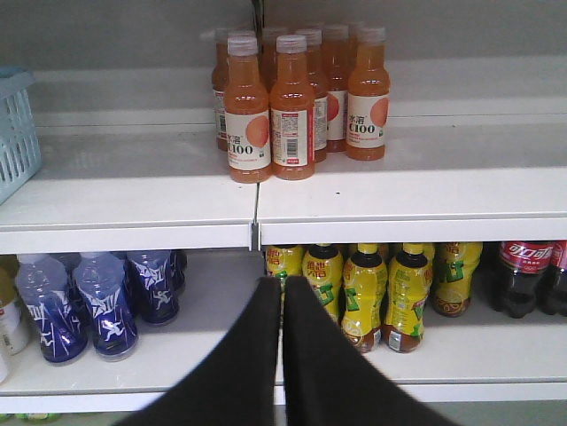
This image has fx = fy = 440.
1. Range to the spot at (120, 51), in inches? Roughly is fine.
31in.
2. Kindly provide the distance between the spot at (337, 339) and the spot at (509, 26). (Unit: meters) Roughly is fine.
0.85m.
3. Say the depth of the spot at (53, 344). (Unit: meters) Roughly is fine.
0.71m.
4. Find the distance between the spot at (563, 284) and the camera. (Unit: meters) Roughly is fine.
0.76m.
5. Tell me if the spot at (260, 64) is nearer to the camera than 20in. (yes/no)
No.
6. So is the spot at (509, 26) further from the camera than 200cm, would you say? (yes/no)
No.
